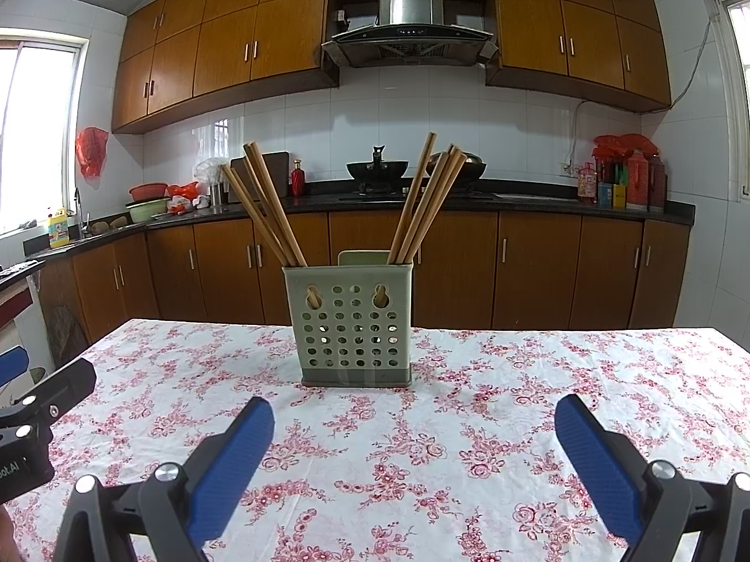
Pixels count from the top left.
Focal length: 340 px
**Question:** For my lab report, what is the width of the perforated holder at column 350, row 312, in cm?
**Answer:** About 12.2 centimetres.

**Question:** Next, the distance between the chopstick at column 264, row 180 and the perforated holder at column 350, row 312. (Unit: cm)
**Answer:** Around 15.2 centimetres.

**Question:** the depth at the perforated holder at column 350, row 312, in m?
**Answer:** Depth: 0.333 metres.

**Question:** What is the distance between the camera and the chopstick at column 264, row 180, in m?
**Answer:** The depth is 0.265 metres.

